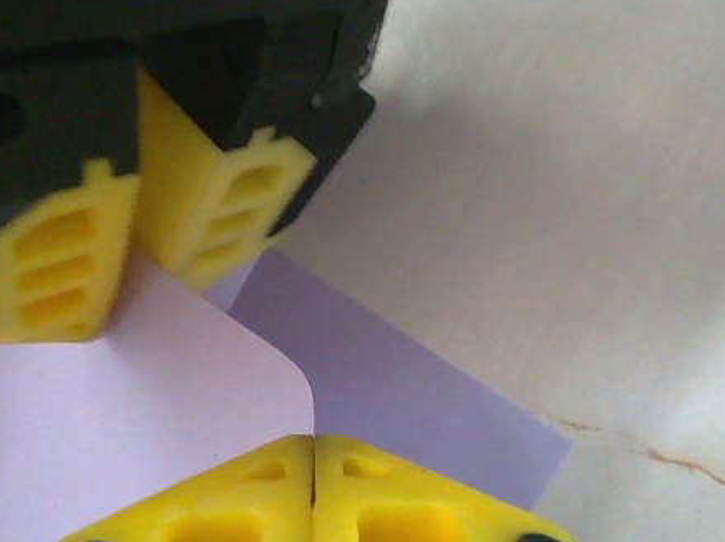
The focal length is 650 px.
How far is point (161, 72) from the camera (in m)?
0.09
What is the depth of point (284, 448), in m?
0.09
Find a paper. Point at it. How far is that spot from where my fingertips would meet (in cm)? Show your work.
Where the fingertips would meet: at (315, 470), depth ≈ 9.4 cm
Paper: at (387, 393), depth ≈ 14.2 cm
Ahead = object depth − fingertip depth = 14.2 − 9.4 = 4.8 cm
Right of the fingertips ≈ 1.6 cm
Down from the fingertips ≈ 0.1 cm
Total distance = √(ahead² + right² + down²) = √(4.8² + 1.6² + 0.1²) = 5.1 cm
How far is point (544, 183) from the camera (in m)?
0.14
